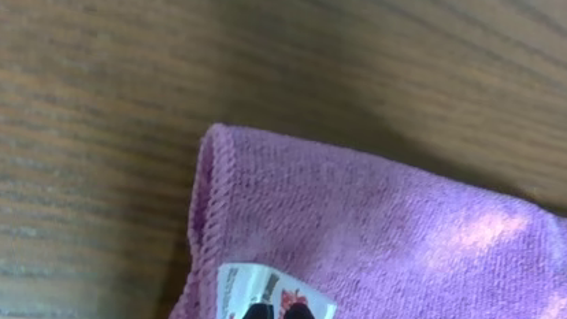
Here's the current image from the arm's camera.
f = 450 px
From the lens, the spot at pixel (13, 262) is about one hundred thirty millimetres away.
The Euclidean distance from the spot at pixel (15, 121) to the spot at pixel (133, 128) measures thirty-five millimetres.
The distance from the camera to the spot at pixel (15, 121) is one hundred thirty-four millimetres.
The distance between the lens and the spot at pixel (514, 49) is two hundred five millimetres.
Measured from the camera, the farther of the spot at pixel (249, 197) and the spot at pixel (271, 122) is the spot at pixel (271, 122).
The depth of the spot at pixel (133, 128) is one hundred forty-six millimetres.
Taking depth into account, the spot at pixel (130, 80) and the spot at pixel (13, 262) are sixty-seven millimetres apart.
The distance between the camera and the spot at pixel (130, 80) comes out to one hundred forty-seven millimetres.
